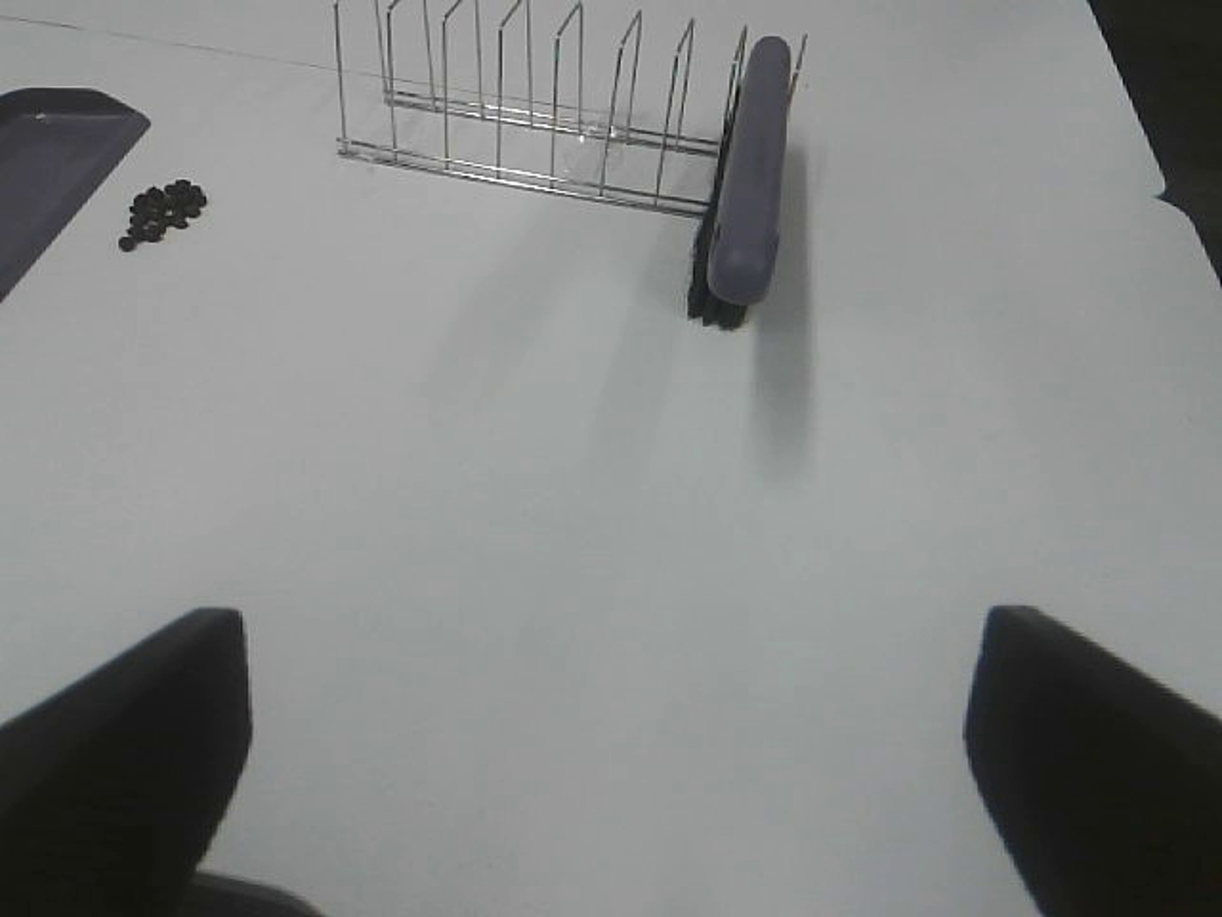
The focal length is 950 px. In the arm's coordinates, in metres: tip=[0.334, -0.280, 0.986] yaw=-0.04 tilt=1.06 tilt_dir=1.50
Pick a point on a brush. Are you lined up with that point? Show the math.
Brush: at (745, 172)
Where the gripper would land, going straight down: below the image
Gap right in the image ≈ 0.077 m
Gap up in the image ≈ 0.317 m
Image right, in the arm's axes = (cos(yaw), sin(yaw)) = (cos(-0.04), sin(-0.04)) = (0.999, -0.040)
Image up, in the arm's axes = (-sin(yaw), cos(yaw)) = (0.040, 0.999)
Move = gap right × image right + gap up × image up = 0.077 × (0.999, -0.040) + 0.317 × (0.040, 0.999) = (0.090, 0.314) m
Goal = tip + move = (0.334, -0.280) + (0.090, 0.314) = (0.424, 0.034) m
Distance to move = √(0.090² + 0.314²) = 0.327 m
Lined up (within 0.02 m)? 0.327 ≥ 0.02, so no
